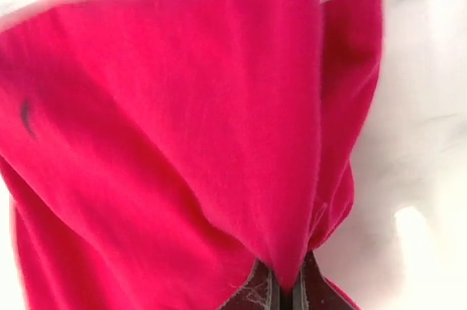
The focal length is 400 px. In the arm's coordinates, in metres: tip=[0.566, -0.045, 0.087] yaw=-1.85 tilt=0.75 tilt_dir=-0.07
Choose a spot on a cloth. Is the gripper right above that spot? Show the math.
Cloth: pixel (170, 123)
Spot straight below the gripper: (314, 223)
Offset right in the image ≈ -0.064 m
Offset up in the image ≈ 0.053 m
Image right, in the arm's axes = (cos(yaw), sin(yaw)) = (cos(-1.85), sin(-1.85)) = (-0.276, -0.961)
Image up, in the arm's axes = (-sin(yaw), cos(yaw)) = (0.961, -0.276)
Move = offset right · image right + offset up · image up = -0.064 · (-0.276, -0.961) + 0.053 · (0.961, -0.276) = (0.069, 0.047) m
New position = tip + move = (0.566, -0.045) + (0.069, 0.047) = (0.635, 0.002) m
Length of the move = √(0.069² + 0.047²) = 0.083 m
Lined up (within 0.02 m)? 0.083 ≥ 0.02, so no
